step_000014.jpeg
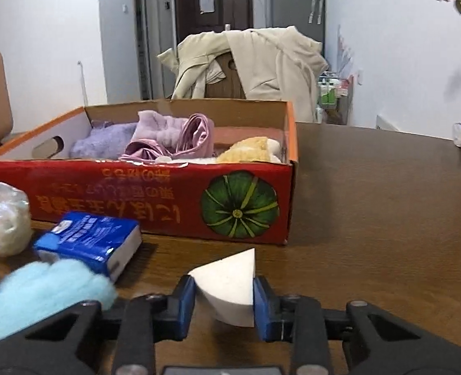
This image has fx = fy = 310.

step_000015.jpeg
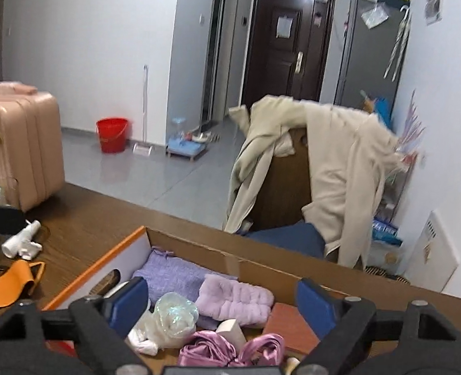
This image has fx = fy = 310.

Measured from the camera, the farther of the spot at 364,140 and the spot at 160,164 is the spot at 160,164.
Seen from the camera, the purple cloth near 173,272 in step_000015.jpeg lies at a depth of 16 in.
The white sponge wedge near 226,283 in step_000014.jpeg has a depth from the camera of 5 in.
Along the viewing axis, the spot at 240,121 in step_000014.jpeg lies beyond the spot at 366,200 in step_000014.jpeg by 5 in.
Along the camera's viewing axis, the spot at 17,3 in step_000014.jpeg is 83 in out.
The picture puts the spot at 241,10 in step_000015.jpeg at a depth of 147 in.
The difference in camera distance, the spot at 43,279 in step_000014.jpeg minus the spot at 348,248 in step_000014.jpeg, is -3 in.
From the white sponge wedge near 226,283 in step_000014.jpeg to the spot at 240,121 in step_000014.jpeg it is 12 in.
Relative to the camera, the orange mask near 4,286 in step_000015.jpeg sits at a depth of 14 in.
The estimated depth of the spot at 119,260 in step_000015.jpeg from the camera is 15 in.
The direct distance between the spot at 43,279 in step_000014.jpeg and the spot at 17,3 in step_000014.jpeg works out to 135 in.
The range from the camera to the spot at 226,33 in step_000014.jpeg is 39 in.
